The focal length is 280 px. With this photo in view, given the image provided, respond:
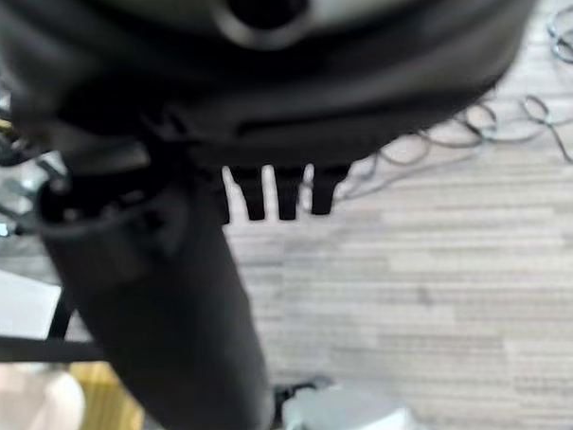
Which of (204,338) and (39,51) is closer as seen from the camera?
(39,51)

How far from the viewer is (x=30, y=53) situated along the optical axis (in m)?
0.041

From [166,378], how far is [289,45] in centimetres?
7.1

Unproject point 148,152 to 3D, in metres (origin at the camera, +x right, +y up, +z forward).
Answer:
(-0.025, 0.012, 0.052)

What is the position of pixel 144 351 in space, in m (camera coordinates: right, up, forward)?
(-0.030, -0.029, 0.060)

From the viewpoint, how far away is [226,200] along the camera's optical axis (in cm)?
8.4

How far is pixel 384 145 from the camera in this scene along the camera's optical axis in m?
0.064

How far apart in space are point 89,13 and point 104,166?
24 millimetres

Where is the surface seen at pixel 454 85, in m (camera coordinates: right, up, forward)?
(0.029, 0.023, 0.051)

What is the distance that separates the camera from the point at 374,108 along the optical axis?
5.2 centimetres

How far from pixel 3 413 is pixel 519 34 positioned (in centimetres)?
38.6

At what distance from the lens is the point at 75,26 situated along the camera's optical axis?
0.127ft

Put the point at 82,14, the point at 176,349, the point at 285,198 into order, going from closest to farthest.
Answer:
the point at 82,14 → the point at 176,349 → the point at 285,198

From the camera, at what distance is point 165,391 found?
0.065 meters

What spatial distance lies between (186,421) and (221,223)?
0.051 m

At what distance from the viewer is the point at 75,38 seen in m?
0.040

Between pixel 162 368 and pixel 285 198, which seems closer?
pixel 162 368

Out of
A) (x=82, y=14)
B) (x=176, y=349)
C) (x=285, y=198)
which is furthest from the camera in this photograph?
(x=285, y=198)

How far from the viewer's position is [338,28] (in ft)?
0.143

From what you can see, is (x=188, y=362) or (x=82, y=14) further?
(x=188, y=362)

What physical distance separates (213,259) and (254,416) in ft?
0.173

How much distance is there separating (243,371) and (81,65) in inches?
2.86

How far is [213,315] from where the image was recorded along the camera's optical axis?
63 millimetres
